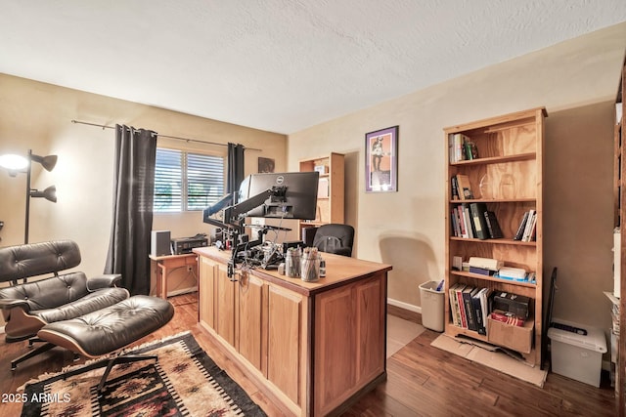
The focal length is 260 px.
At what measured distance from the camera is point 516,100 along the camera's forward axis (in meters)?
2.28

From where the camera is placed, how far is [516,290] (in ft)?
7.37

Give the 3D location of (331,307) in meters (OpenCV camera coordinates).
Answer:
(0.10, 0.55, 1.43)

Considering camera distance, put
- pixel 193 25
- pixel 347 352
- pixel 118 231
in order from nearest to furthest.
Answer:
pixel 347 352 → pixel 193 25 → pixel 118 231

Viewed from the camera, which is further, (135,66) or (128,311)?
(135,66)

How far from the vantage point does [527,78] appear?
7.30ft

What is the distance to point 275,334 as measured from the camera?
1.56 metres

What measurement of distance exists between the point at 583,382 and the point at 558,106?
204 cm

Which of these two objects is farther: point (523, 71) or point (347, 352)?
point (523, 71)

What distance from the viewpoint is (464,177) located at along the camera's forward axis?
2.41 metres

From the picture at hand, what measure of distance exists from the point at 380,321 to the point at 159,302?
176 cm

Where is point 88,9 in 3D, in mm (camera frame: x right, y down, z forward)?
(-1464, -1302, 1688)

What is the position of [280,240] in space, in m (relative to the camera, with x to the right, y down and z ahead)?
(-0.59, 0.58, 4.62)

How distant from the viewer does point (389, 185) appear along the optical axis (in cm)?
319

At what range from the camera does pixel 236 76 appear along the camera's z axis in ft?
8.59

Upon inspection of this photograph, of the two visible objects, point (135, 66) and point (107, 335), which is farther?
point (135, 66)

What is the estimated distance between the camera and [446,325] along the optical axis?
7.96 feet

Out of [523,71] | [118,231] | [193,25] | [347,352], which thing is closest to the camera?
[347,352]

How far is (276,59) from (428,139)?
5.87 ft

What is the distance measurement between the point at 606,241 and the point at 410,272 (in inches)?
62.7

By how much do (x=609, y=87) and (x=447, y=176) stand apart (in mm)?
1204

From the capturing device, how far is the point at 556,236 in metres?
2.09

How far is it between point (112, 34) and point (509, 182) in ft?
11.3
